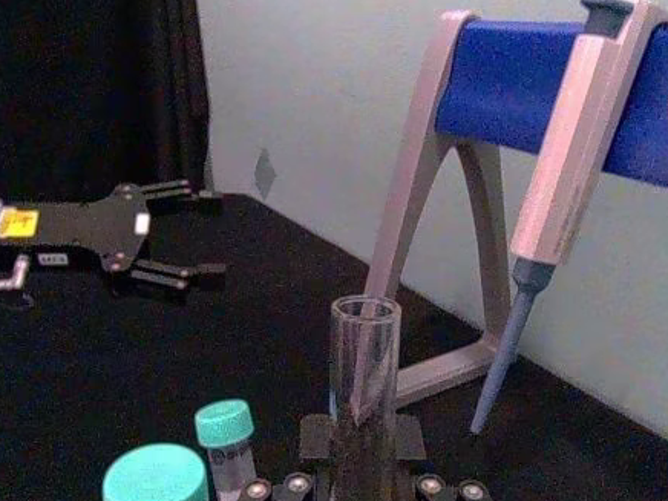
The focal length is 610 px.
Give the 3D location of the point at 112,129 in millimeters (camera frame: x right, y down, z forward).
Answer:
(-352, -192, 952)

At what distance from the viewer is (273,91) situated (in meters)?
0.795

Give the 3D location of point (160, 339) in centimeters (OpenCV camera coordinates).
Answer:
(-15.3, 7.8, 53.2)

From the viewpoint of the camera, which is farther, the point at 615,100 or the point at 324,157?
the point at 324,157

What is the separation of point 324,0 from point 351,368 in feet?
1.975

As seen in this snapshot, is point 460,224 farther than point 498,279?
Yes

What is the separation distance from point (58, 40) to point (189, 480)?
85.1cm

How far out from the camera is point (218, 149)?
0.991m

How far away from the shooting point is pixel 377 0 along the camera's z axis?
58.4 centimetres

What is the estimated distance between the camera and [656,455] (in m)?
0.392

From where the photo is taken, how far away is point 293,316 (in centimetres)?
57.1

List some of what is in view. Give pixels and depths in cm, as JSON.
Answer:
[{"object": "tube", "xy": [365, 371], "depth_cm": 13.6}]

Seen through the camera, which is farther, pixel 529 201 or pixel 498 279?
pixel 498 279

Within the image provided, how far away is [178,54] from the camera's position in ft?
3.086

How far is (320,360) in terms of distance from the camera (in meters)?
0.501

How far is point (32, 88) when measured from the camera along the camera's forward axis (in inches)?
34.41

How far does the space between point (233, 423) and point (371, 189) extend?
0.454m

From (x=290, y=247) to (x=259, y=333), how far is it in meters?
0.206
